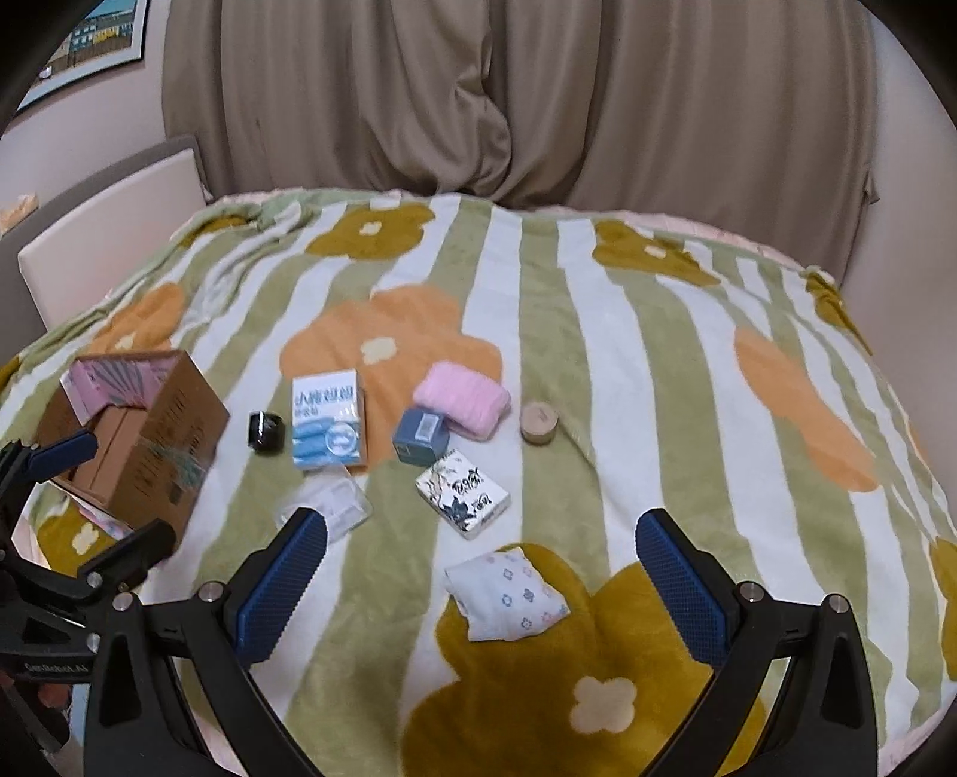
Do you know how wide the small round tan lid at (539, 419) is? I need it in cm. 3 centimetres
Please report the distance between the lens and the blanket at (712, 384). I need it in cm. 33 centimetres
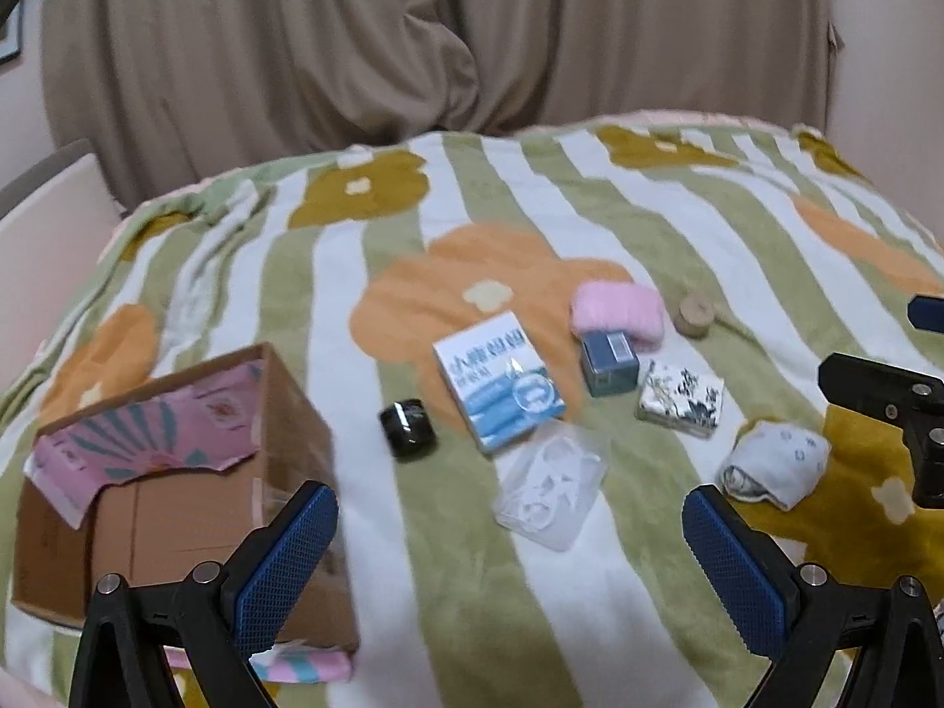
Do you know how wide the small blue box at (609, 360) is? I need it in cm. 4 centimetres
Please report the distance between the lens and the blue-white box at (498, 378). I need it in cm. 29 centimetres
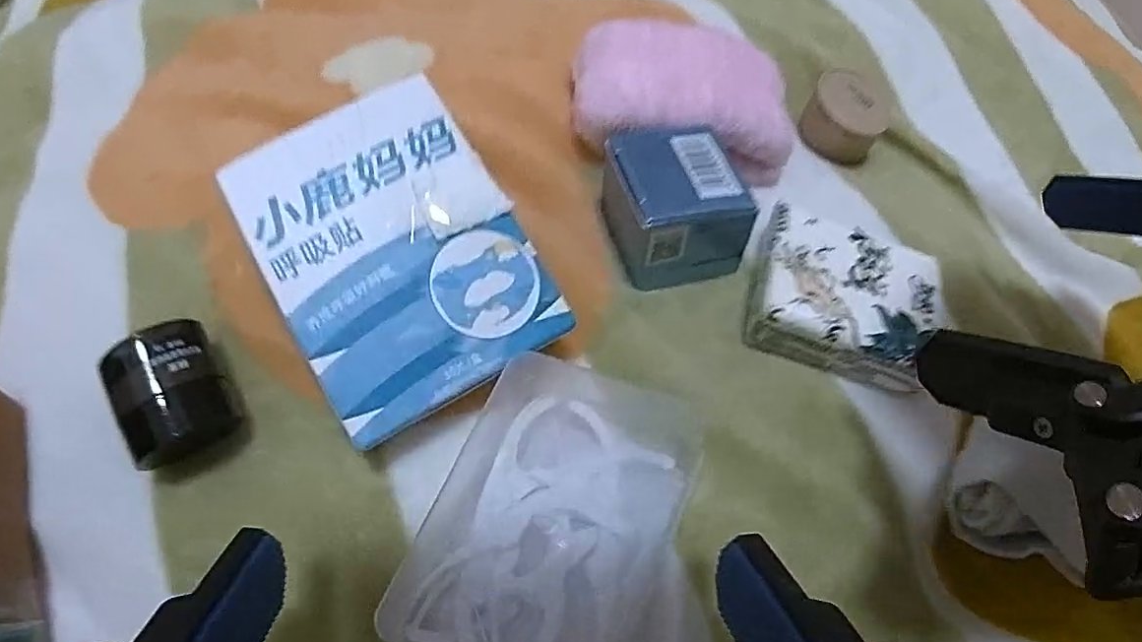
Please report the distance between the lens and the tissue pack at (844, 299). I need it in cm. 15 centimetres
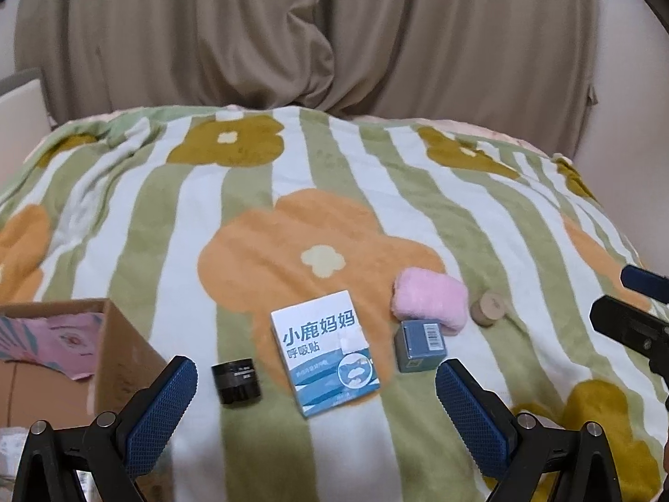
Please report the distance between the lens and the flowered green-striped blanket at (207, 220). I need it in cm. 35 centimetres
